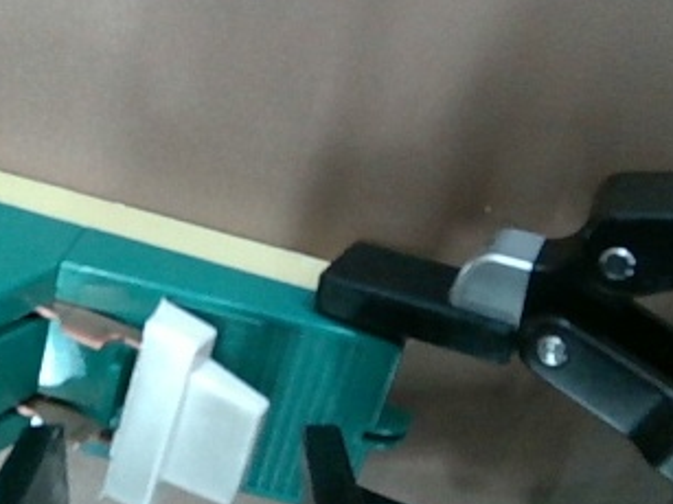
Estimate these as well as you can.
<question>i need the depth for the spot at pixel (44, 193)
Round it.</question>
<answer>18 cm</answer>
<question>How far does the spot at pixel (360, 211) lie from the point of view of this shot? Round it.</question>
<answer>18 cm</answer>
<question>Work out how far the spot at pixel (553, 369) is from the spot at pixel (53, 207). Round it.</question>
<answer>10 cm</answer>
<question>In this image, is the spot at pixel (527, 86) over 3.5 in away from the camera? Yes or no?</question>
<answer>yes</answer>
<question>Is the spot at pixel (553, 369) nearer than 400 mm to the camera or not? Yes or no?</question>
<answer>yes</answer>
